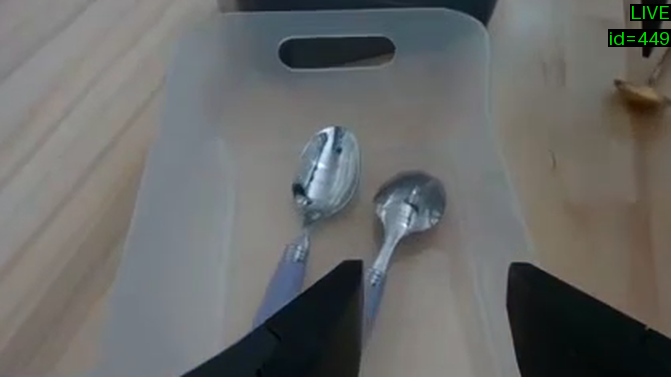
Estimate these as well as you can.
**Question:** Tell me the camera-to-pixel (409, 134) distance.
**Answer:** 298 millimeters

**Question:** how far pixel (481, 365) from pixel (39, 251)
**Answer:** 209 millimeters

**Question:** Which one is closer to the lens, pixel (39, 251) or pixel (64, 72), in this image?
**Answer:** pixel (39, 251)

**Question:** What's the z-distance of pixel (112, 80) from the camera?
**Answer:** 341 millimeters

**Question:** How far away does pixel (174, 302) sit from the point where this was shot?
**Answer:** 236 millimeters

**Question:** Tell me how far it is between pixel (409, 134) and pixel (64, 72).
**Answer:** 222 millimeters

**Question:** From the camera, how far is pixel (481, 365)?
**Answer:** 209 millimeters

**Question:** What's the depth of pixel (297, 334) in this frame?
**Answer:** 72 millimeters

